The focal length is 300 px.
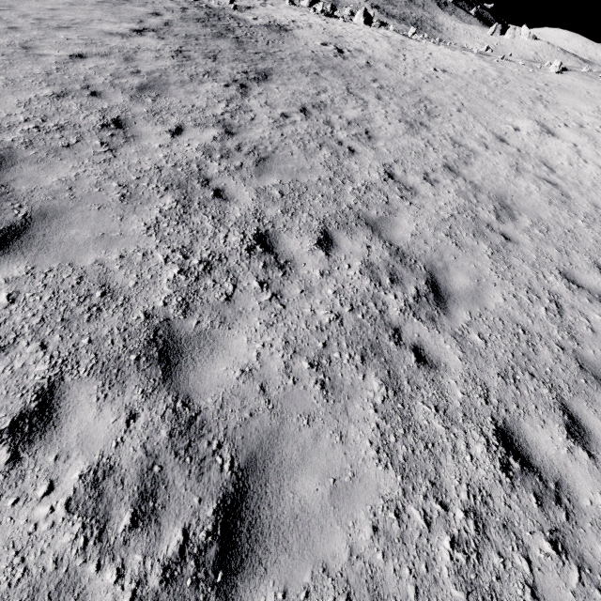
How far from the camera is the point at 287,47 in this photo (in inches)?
530

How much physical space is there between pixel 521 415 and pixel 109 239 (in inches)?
225

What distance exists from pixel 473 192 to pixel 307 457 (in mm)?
7313

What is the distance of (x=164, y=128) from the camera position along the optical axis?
20.3 feet

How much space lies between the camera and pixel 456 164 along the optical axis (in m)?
8.24

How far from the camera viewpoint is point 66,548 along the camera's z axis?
7.09ft

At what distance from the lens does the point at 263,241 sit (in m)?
4.65

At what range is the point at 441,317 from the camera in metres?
4.43

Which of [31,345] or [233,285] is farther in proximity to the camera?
[233,285]

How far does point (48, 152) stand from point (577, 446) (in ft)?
27.9

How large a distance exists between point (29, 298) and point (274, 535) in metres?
3.42

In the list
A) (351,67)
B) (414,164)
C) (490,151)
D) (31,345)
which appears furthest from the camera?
(351,67)

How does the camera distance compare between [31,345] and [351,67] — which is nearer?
[31,345]

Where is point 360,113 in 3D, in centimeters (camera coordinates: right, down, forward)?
(189, -594, 953)

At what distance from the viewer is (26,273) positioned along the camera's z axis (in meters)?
3.40

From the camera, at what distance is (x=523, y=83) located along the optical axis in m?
15.7

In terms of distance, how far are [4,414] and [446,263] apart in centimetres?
601

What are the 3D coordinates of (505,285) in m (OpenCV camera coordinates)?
(3.57, -0.25, 5.23)

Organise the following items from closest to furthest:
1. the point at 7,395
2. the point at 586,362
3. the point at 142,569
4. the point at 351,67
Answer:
the point at 142,569, the point at 7,395, the point at 586,362, the point at 351,67

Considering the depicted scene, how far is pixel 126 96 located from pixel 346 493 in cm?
860

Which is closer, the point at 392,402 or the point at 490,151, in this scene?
the point at 392,402

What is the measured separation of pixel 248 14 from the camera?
56.6 ft

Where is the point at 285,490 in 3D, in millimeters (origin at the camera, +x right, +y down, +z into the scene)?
(-130, 1702, 2689)
